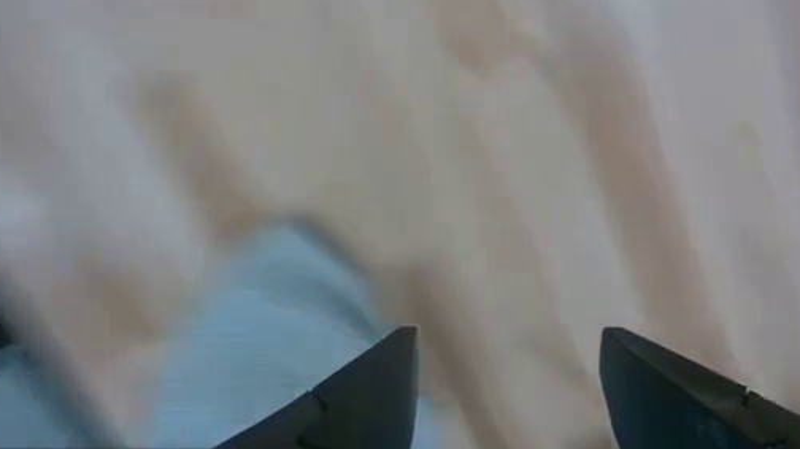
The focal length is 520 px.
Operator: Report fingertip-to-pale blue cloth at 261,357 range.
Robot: 26.2 cm.
